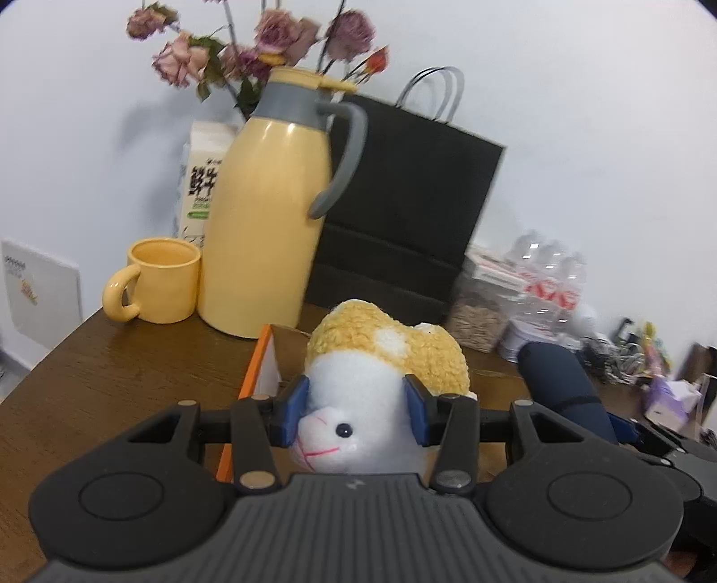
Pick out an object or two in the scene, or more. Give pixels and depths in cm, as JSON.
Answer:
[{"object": "open cardboard box", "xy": [260, 372], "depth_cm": 24.6}, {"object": "plush sheep", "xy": [381, 372], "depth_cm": 14.1}, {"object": "yellow mug", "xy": [166, 280], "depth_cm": 33.5}, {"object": "brown wooden tabletop", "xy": [112, 359], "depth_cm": 27.4}, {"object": "milk carton", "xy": [200, 180], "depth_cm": 38.9}, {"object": "black paper bag", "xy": [403, 202], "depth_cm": 47.5}]

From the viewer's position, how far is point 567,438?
73mm

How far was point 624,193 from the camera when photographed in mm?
547

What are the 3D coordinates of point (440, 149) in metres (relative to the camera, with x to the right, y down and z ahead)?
(0.121, -0.218, 0.442)

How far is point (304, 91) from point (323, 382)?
307mm

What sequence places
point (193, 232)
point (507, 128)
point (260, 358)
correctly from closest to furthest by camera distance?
point (260, 358) < point (193, 232) < point (507, 128)

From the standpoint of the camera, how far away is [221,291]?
365mm

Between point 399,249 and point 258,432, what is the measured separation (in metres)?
0.443

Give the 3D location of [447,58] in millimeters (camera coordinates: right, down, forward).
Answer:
(162, -428, 466)

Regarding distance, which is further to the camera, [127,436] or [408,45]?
[408,45]

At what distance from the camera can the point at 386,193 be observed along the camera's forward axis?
18.58 inches

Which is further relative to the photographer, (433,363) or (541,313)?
(541,313)

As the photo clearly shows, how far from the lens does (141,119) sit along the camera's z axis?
499 millimetres

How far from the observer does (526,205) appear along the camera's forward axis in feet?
1.884

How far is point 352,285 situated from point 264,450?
0.450 meters

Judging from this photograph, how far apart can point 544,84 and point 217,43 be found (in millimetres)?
576

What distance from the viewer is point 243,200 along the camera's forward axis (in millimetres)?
326

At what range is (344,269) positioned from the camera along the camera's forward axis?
20.13 inches
